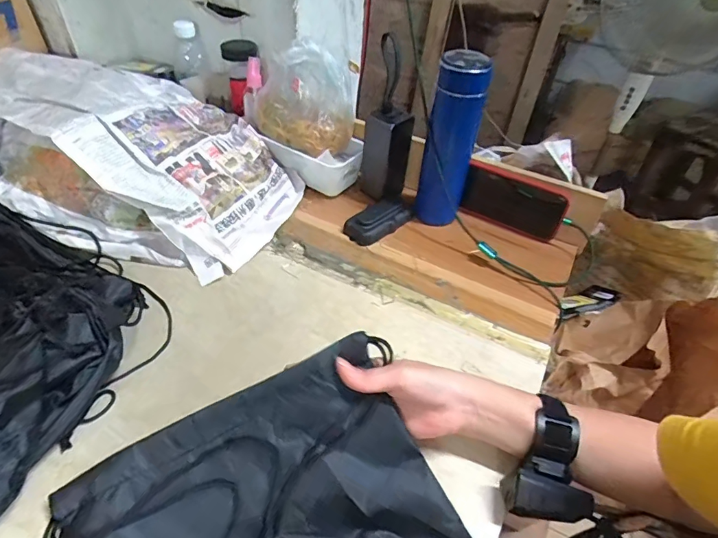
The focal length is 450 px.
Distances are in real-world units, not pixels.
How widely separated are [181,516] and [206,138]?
459mm

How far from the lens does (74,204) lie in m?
0.554

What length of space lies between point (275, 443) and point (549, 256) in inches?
17.14

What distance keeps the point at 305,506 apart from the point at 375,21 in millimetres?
1674

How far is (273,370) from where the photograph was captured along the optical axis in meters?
0.473

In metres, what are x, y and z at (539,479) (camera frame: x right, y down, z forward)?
(0.151, 0.175, 0.373)

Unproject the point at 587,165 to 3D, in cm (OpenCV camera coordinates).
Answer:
(85.8, -38.7, 167.9)

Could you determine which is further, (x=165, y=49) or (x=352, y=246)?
(x=165, y=49)

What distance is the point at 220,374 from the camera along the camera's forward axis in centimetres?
46.8

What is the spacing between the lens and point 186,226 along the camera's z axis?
56.0cm

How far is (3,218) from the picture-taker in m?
0.563

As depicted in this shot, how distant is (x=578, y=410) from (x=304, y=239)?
0.391 m

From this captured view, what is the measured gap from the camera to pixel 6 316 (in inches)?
17.72

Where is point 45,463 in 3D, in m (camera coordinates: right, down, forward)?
(-0.279, 0.173, 0.399)

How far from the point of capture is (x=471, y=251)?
2.019 feet

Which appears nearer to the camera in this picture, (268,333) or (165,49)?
(268,333)

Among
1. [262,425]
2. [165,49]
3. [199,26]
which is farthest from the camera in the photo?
[165,49]

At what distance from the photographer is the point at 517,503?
1.187 ft

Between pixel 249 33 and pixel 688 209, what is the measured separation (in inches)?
60.73

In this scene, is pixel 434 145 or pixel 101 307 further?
pixel 434 145

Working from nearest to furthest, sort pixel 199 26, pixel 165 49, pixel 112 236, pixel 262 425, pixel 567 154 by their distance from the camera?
pixel 262 425 < pixel 112 236 < pixel 199 26 < pixel 165 49 < pixel 567 154

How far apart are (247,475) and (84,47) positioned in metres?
0.723

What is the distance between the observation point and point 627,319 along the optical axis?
607 mm
